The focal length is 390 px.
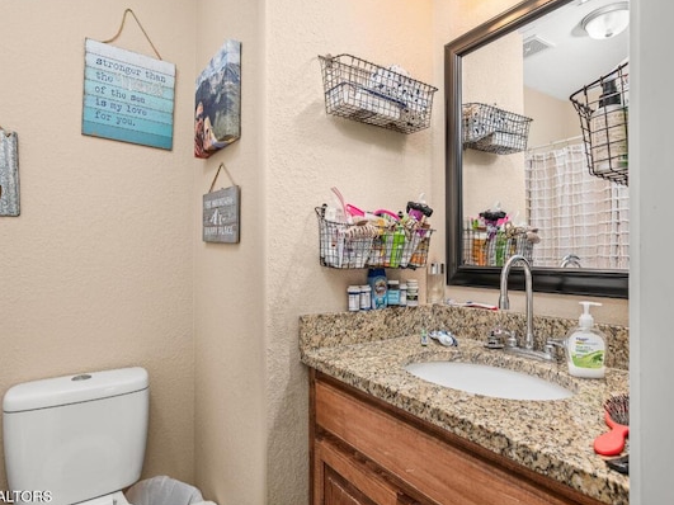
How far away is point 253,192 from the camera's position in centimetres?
117

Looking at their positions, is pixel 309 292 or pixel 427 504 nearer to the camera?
pixel 427 504

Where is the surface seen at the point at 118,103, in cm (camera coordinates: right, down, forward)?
(-83, -57, 149)

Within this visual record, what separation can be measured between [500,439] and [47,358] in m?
1.48

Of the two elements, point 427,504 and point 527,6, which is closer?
point 427,504

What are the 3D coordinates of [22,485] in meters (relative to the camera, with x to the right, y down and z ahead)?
(-0.94, 0.70, 1.19)

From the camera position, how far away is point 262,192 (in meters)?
1.12

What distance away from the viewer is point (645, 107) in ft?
1.16

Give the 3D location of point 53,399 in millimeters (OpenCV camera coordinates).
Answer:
(-880, 456, 1235)

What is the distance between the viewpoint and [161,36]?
62.8 inches

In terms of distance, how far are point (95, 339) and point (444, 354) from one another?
49.2 inches

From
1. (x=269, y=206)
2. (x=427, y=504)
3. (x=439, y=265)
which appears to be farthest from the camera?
(x=439, y=265)

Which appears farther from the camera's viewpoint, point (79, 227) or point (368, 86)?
point (79, 227)

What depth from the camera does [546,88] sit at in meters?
1.16

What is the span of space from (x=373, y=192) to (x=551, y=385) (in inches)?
30.0

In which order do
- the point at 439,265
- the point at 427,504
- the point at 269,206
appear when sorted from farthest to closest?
the point at 439,265
the point at 269,206
the point at 427,504

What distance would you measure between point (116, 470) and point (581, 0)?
202 centimetres

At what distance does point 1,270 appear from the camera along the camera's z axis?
1307mm

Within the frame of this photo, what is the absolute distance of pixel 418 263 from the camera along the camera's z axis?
1.26 m

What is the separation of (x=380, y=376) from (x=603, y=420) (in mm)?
440

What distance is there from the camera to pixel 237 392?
50.8 inches

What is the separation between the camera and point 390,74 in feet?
3.93

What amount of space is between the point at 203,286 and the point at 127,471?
2.21 ft
